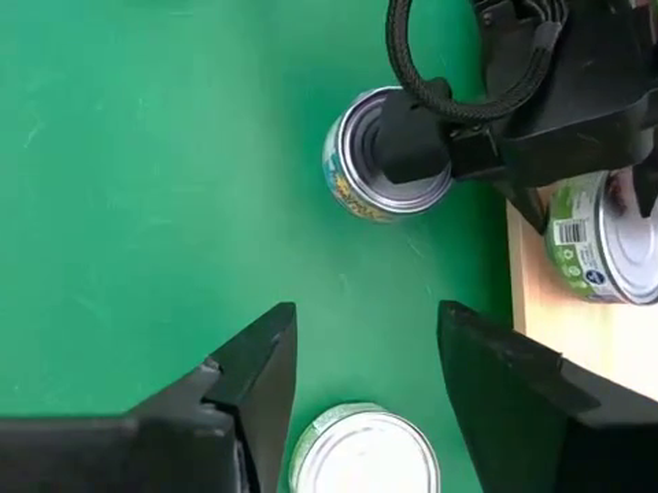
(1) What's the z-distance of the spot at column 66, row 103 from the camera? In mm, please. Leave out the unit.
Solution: 267
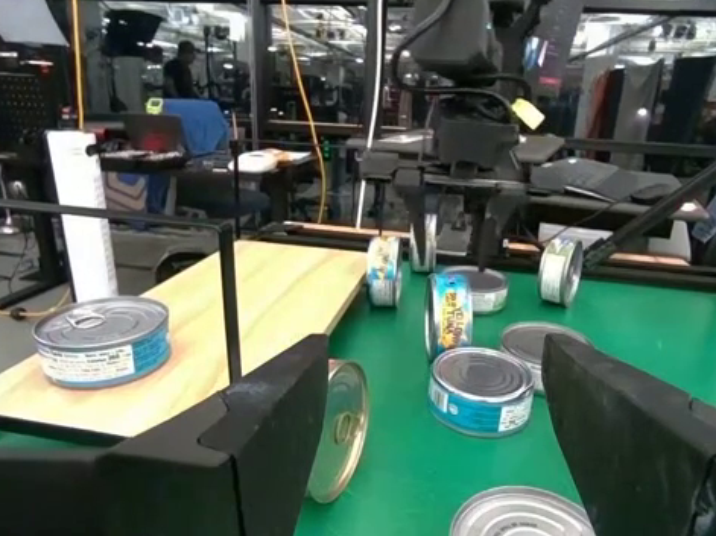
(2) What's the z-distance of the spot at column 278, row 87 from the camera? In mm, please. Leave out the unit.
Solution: 3274
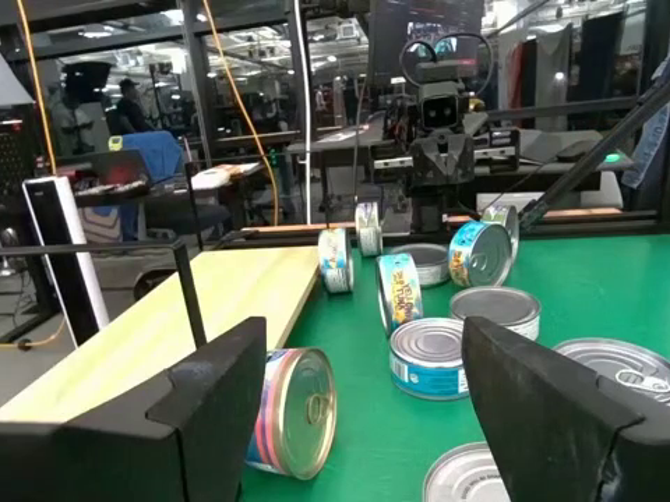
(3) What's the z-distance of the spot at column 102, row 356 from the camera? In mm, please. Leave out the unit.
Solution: 396
